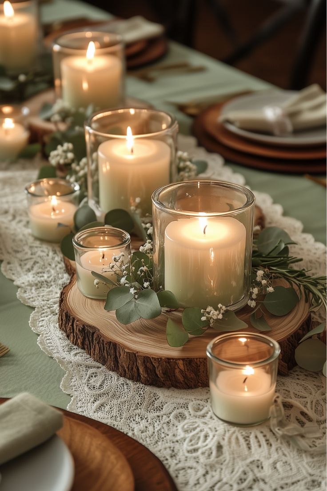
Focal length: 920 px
Query: I want to know how far the wood slice centerpiece seen at (151, 340) is from the camera.
[a] 64 cm [b] 92 cm [c] 132 cm
Result: b
Query: How big is the wood slice centerpiece seen at (151, 340) along its longest side?
[a] 69 cm [b] 24 cm [c] 40 cm [d] 14 cm
Result: b
Query: What's the grasp width for the small votive candle seen at (242, 376)?
[a] 2 cm [b] 6 cm [c] 3 cm [d] 1 cm
Result: b
Query: I'm about to grab the white pillar candle seen at (205, 260). How wide is it?
[a] 8 cm [b] 17 cm
Result: a
Query: The glass candle holder seen at (204, 242) width?
[a] 10 cm [b] 5 cm
Result: a
